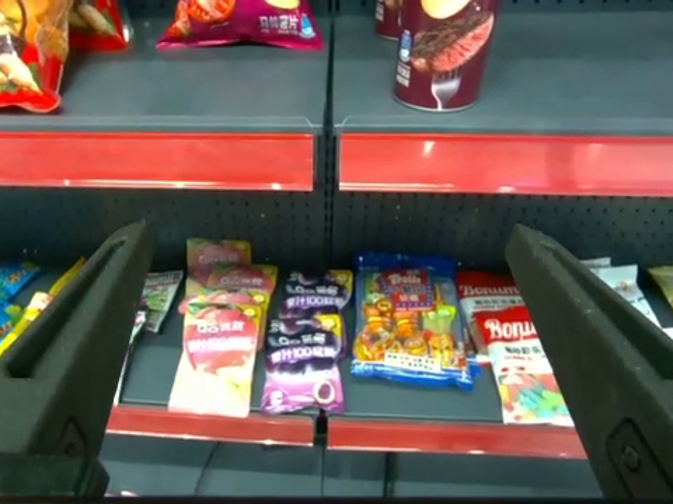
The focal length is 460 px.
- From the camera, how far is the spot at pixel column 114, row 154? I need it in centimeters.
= 32.3
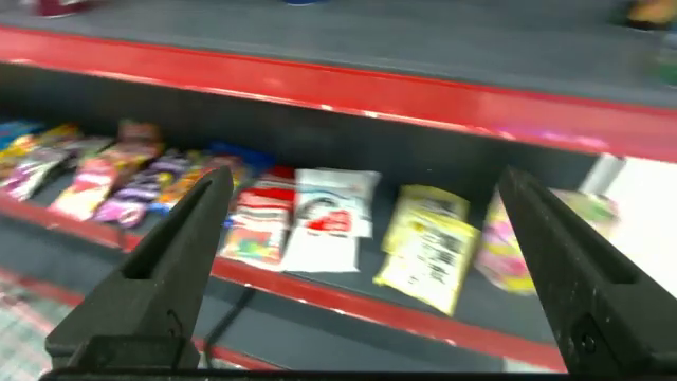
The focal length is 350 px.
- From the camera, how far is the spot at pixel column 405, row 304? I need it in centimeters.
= 59.4
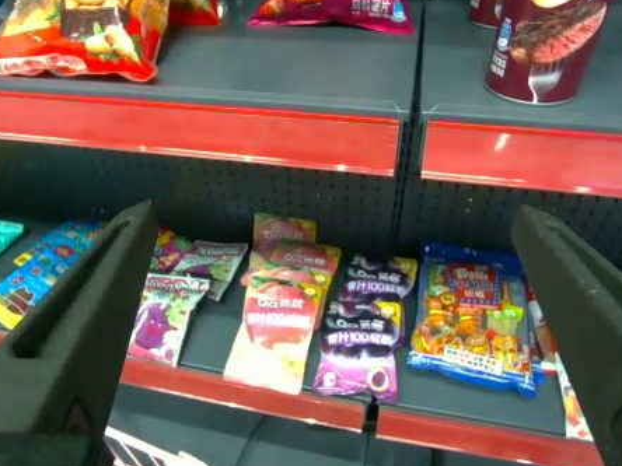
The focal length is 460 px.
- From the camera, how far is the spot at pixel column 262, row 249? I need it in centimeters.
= 78.7
